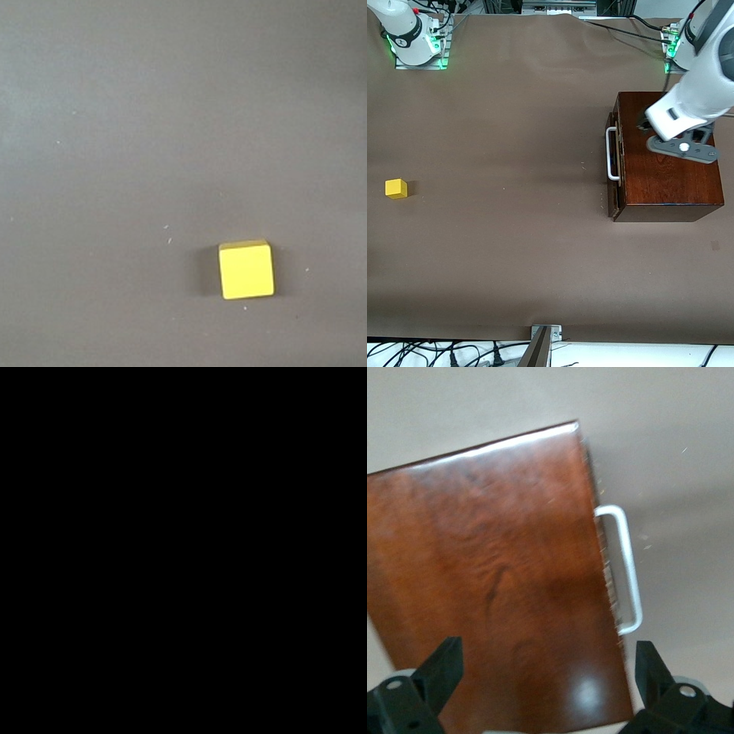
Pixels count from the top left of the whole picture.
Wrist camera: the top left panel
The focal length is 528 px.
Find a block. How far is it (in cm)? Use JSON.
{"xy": [247, 271], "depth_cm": 50.8}
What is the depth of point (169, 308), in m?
0.568
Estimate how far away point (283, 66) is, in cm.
52.8
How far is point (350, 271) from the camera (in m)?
0.557
